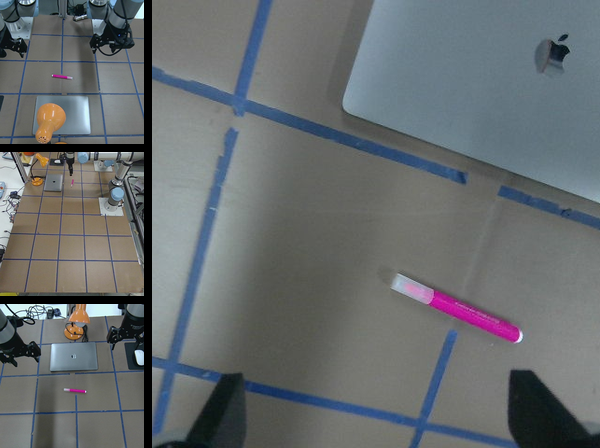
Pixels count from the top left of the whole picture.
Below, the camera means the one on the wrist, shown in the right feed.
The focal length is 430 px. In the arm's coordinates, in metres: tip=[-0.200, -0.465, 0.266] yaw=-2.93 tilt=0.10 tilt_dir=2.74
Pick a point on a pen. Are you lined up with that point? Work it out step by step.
Pen: at (456, 309)
Spot straight below the gripper: (331, 239)
Offset right in the image ≈ 0.122 m
Offset up in the image ≈ -0.068 m
Image right, in the arm's axes = (cos(yaw), sin(yaw)) = (cos(-2.93), sin(-2.93)) = (-0.978, -0.210)
Image up, in the arm's axes = (-sin(yaw), cos(yaw)) = (0.210, -0.978)
Move = offset right × image right + offset up × image up = 0.122 × (-0.978, -0.210) + (-0.068) × (0.210, -0.978) = (-0.134, 0.041) m
Target = tip + move = (-0.200, -0.465) + (-0.134, 0.041) = (-0.334, -0.424) m
Distance to move = √((-0.134)² + 0.041²) = 0.140 m
Lined up (within 0.02 m)? 0.140 ≥ 0.02, so no
